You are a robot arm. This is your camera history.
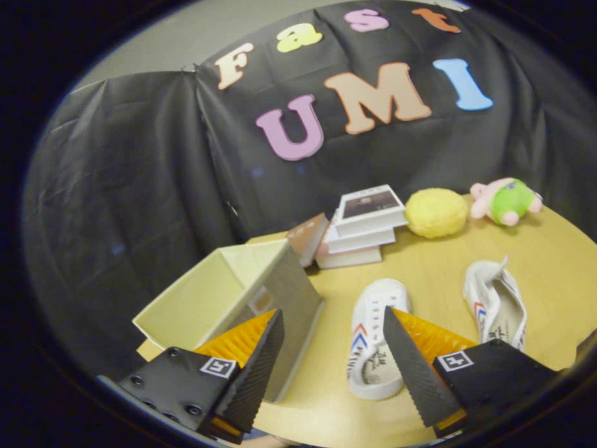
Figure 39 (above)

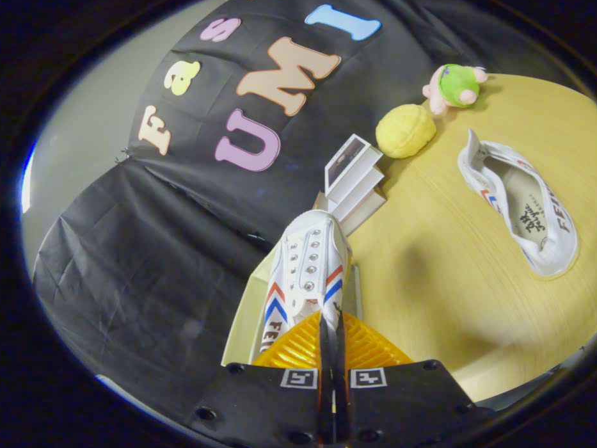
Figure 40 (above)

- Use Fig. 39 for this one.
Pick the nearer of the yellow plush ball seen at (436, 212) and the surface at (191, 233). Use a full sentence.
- When the yellow plush ball seen at (436, 212) and the surface at (191, 233) are compared by distance to the camera, the closer is the yellow plush ball seen at (436, 212).
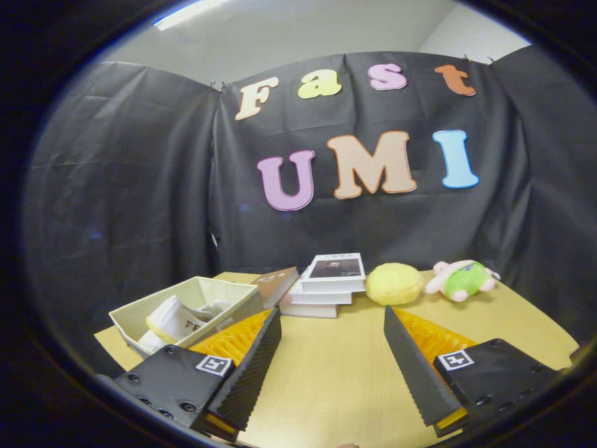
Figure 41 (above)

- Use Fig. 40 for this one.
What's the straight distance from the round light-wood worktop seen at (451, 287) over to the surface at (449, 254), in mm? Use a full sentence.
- The round light-wood worktop seen at (451, 287) and the surface at (449, 254) sit about 55 mm from each other.
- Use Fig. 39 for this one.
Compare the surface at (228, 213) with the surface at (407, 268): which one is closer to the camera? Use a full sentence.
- Between the surface at (228, 213) and the surface at (407, 268), the lens is nearest to the surface at (407, 268).
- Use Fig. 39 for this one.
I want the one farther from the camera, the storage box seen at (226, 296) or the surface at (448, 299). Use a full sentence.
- Seen from the camera, of the storage box seen at (226, 296) and the surface at (448, 299) the further one is the storage box seen at (226, 296).
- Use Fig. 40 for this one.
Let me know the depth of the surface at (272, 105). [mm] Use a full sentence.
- From the lens, the surface at (272, 105) is about 786 mm away.
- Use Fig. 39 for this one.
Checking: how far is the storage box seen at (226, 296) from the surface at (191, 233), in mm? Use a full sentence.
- Between the storage box seen at (226, 296) and the surface at (191, 233), the distance is 683 mm.
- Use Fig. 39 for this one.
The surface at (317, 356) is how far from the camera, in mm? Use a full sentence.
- Looking through the camera, the surface at (317, 356) is about 264 mm away.
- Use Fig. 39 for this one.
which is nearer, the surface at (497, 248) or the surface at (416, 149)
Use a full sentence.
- Of the surface at (497, 248) and the surface at (416, 149), the shallower in depth is the surface at (497, 248).
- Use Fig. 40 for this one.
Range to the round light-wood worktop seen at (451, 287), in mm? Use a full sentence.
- Seen from the camera, the round light-wood worktop seen at (451, 287) lies at a depth of 188 mm.
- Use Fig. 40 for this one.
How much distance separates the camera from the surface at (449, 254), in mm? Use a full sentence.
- The surface at (449, 254) lies at roughly 219 mm from the camera.
